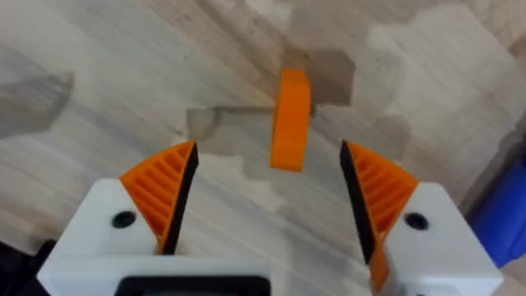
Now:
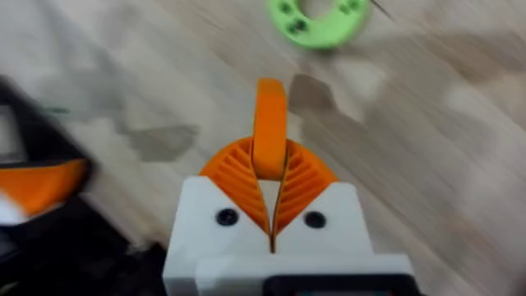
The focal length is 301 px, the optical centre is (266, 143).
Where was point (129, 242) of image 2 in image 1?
[11, 248]
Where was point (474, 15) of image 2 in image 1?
out of view
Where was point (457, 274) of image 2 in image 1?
hidden
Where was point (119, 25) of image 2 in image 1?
out of view
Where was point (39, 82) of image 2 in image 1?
out of view
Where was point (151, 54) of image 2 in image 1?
out of view
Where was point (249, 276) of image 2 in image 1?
moved
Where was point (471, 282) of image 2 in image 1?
hidden
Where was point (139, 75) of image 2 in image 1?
out of view
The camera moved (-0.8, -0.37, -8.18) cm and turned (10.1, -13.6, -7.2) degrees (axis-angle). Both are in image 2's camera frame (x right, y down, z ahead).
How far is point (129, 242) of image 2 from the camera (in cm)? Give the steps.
Same point in image 1: (11, 248)
Lens distortion: small
With the camera's turn undone = (11, 248) rotated by (-10.1, 13.6, 7.2) degrees = (91, 263)
Shift in x = 91 - 129 = -38 px
Pixels from centre = 91 - 266 = -175 px
Depth = (focal length × move right - pixels from centre × move ahead) / shift = (301 × (-0.8) - (-175) × (-8.18)) / (-38) = (-240.8 - 1431.5) / (-38) = -1672.3 / (-38) = 44.0 cm
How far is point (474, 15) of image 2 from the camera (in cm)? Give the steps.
Same point in image 1: out of view, so can't triangulate
Depth by eye ≈ 26.2 cm
